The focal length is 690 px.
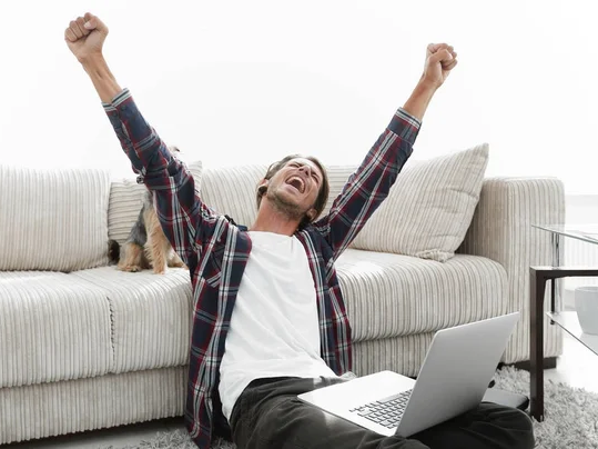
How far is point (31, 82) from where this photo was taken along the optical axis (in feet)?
10.4

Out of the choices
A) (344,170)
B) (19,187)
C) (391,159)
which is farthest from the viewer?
(344,170)

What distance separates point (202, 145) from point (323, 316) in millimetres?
1959

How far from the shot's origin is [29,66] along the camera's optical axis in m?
3.15

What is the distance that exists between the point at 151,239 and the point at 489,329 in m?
1.24

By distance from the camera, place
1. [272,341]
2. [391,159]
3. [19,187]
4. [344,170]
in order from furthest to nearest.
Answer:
[344,170], [19,187], [391,159], [272,341]

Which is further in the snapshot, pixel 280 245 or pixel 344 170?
pixel 344 170

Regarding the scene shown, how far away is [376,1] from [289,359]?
9.31 feet

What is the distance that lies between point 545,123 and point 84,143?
2.61 meters

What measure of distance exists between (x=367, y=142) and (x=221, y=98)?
865 mm

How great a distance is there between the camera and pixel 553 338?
2525mm

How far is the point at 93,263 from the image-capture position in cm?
239

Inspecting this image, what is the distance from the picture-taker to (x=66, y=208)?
7.76ft

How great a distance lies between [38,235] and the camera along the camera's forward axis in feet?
7.58

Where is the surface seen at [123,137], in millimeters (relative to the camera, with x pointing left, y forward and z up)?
(407, 1601, 202)

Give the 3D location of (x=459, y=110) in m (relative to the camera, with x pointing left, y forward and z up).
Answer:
(-0.94, 4.03, 0.67)

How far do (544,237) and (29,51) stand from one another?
93.2 inches

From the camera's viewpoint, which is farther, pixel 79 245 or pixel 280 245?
pixel 79 245

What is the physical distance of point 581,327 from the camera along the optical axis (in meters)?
1.96

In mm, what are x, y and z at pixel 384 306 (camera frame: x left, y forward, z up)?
(-270, 2179, -258)

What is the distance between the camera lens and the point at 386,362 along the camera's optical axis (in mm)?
2273

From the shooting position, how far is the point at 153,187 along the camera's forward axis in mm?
1659
